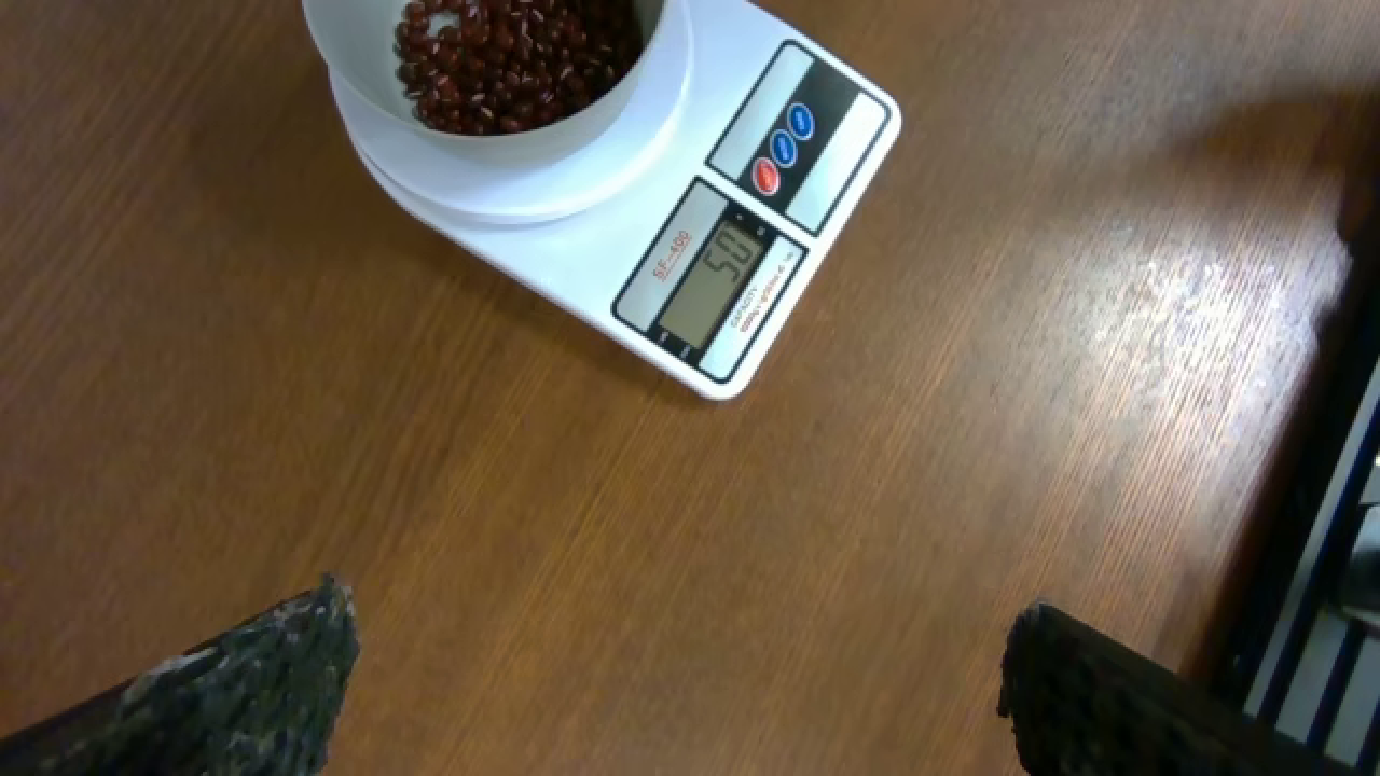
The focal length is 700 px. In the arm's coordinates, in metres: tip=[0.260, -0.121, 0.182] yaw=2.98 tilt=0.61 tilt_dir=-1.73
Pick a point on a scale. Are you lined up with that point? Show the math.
Scale: pixel (669, 229)
Spot straight below the gripper: (688, 543)
Error right in the image ≈ -0.009 m
Error up in the image ≈ 0.126 m
Image right, in the arm's axes = (cos(yaw), sin(yaw)) = (cos(2.98), sin(2.98)) = (-0.987, 0.161)
Image up, in the arm's axes = (-sin(yaw), cos(yaw)) = (-0.161, -0.987)
Move = error right × image right + error up × image up = -0.009 × (-0.987, 0.161) + 0.126 × (-0.161, -0.987) = (-0.011, -0.126) m
New position = tip + move = (0.260, -0.121) + (-0.011, -0.126) = (0.249, -0.247) m
Distance to move = √((-0.011)² + (-0.126)²) = 0.126 m
Lined up (within 0.02 m)? 0.126 ≥ 0.02, so no
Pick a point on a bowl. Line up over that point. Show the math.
Bowl: pixel (371, 67)
Spot straight below the gripper: (688, 543)
Error right in the image ≈ -0.117 m
Error up in the image ≈ 0.170 m
Image right, in the arm's axes = (cos(yaw), sin(yaw)) = (cos(2.98), sin(2.98)) = (-0.987, 0.161)
Image up, in the arm's axes = (-sin(yaw), cos(yaw)) = (-0.161, -0.987)
Move = error right × image right + error up × image up = -0.117 × (-0.987, 0.161) + 0.170 × (-0.161, -0.987) = (0.088, -0.187) m
New position = tip + move = (0.260, -0.121) + (0.088, -0.187) = (0.348, -0.308) m
Distance to move = √(0.088² + (-0.187)²) = 0.207 m
Lined up already (within 0.02 m)? 0.207 ≥ 0.02, so no
